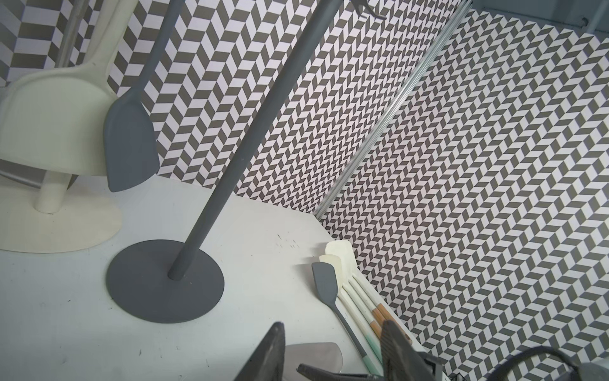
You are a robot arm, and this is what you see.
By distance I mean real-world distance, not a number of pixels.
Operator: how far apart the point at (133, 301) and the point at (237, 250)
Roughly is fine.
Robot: 8 inches
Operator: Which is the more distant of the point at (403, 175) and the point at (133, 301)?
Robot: the point at (403, 175)
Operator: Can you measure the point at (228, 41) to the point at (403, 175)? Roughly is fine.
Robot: 26 inches
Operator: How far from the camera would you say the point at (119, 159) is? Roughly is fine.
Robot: 9 inches
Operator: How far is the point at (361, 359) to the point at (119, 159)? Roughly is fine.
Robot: 19 inches
